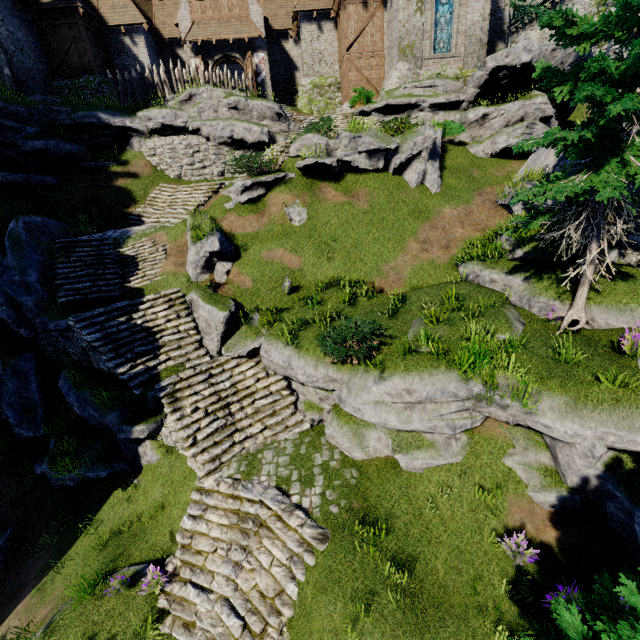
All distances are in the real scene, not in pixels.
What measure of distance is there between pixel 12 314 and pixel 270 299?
416 inches

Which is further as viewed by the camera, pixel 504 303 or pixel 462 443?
pixel 504 303

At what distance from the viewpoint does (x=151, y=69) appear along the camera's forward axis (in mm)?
25359

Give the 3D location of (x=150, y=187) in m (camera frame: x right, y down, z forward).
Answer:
(-10.51, -8.22, 19.84)

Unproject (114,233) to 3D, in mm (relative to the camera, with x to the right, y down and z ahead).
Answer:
(-10365, -4363, 16141)

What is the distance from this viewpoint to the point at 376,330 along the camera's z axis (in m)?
9.52

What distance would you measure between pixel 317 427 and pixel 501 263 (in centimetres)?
891

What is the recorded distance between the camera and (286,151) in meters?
17.3

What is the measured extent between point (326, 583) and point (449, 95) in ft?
82.5

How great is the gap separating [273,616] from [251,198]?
50.9 feet

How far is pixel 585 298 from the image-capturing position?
341 inches

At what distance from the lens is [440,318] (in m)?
9.54

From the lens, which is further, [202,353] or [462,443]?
[202,353]

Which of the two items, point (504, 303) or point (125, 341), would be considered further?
point (125, 341)

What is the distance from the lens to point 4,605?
9.46 m

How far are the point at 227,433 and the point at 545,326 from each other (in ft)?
33.9

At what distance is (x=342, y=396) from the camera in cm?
939

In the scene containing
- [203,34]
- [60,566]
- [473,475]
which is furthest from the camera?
[203,34]

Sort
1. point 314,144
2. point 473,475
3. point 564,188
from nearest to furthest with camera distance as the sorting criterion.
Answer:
1. point 564,188
2. point 473,475
3. point 314,144

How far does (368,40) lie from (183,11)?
14.1 m

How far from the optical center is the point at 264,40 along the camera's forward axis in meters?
25.1

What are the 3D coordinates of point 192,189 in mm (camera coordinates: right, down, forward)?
(-7365, -7538, 18484)

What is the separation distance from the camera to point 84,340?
38.1 ft
